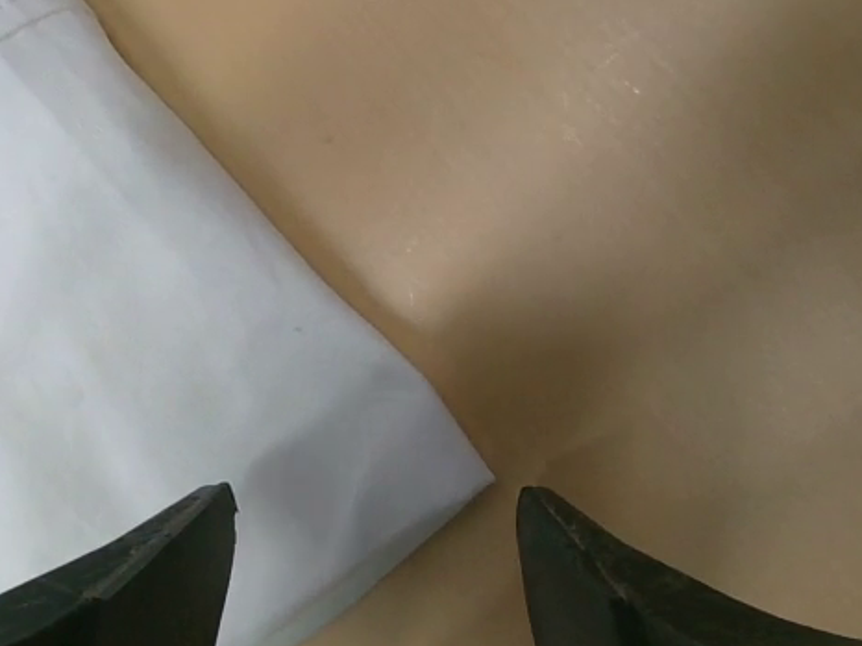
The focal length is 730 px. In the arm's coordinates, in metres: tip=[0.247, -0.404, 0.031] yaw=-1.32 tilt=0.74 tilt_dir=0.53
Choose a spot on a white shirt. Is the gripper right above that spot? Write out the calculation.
White shirt: at (84, 337)
Spot straight below the gripper: (381, 493)
Gap right in the image ~ -0.064 m
Gap up in the image ~ 0.033 m
Image right, in the arm's axes = (cos(yaw), sin(yaw)) = (cos(-1.32), sin(-1.32)) = (0.248, -0.969)
Image up, in the arm's axes = (-sin(yaw), cos(yaw)) = (0.969, 0.248)
Move = gap right * image right + gap up * image up = -0.064 * (0.248, -0.969) + 0.033 * (0.969, 0.248) = (0.016, 0.070) m
Target = tip + move = (0.247, -0.404) + (0.016, 0.070) = (0.263, -0.334) m
Length of the move = sqrt(0.016**2 + 0.070**2) = 0.072 m
Lined up (within 0.02 m)? 0.072 >= 0.02, so no
